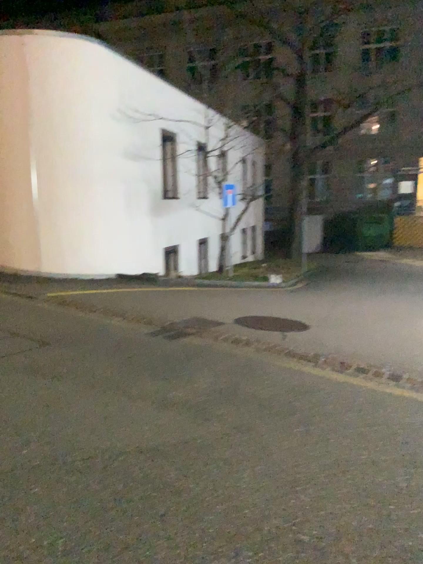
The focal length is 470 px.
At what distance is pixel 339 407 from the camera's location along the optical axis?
3.61 meters

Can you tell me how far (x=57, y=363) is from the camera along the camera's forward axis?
171 inches

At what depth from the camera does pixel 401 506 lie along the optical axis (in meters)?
2.45

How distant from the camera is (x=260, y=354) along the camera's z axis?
4.82 meters

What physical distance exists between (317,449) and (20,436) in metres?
1.90

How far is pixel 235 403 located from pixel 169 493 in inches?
49.5

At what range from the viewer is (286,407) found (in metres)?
3.60

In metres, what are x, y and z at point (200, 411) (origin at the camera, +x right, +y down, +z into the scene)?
(-0.07, 1.01, 3.47)

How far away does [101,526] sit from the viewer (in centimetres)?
221

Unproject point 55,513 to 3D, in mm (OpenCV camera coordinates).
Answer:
(-760, 1160, 2293)

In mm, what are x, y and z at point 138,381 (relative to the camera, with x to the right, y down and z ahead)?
(-613, 899, 4008)

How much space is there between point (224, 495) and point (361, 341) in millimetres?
2964

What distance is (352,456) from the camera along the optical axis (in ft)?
9.51

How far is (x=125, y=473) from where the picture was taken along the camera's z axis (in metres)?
2.64

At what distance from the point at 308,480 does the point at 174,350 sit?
96.7 inches

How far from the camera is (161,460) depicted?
9.15 ft

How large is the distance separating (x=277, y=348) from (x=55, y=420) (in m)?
2.51
